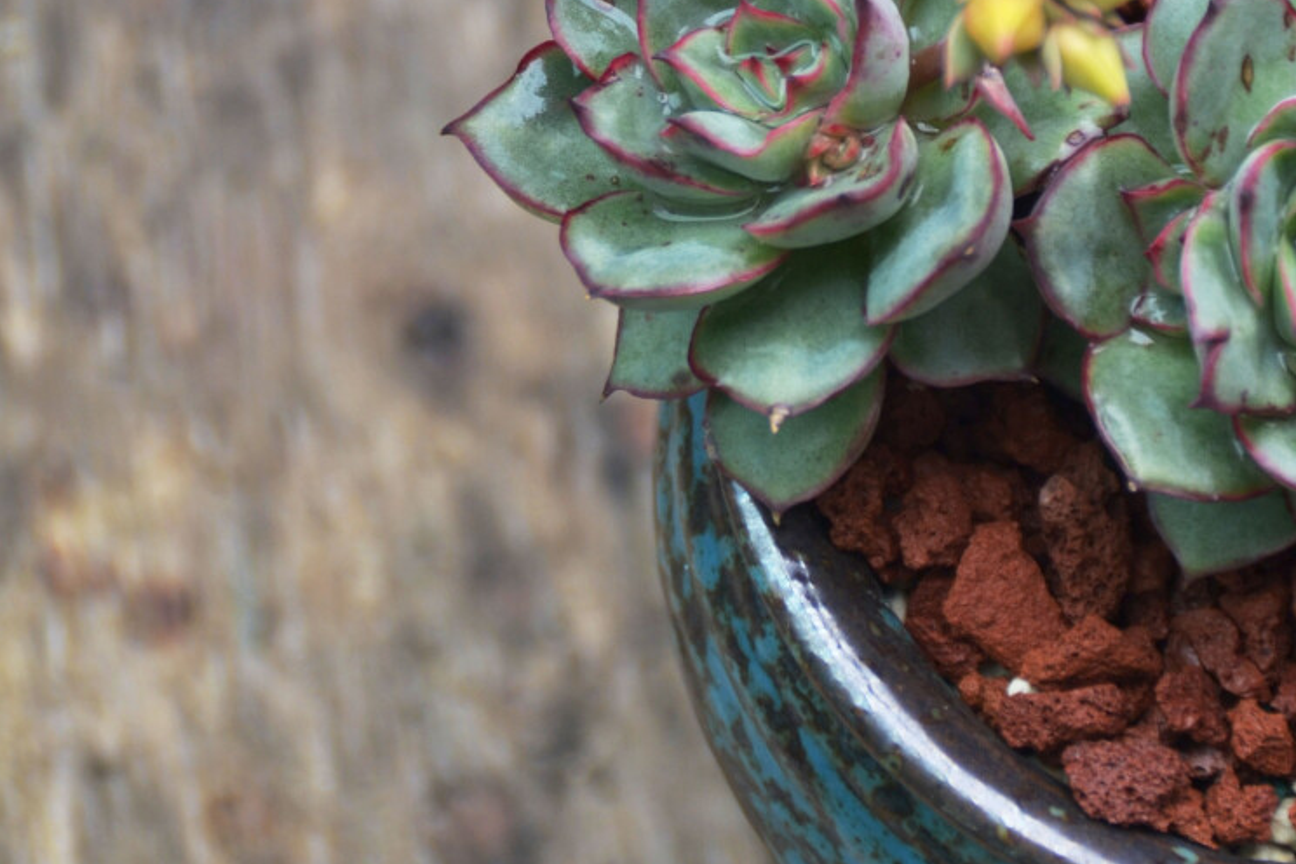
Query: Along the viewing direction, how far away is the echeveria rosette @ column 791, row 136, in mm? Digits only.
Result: 271
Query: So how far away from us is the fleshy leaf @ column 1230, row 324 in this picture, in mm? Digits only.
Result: 265
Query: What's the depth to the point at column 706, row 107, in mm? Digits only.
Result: 276
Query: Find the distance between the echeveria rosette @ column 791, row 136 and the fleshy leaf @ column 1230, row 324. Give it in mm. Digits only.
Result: 34
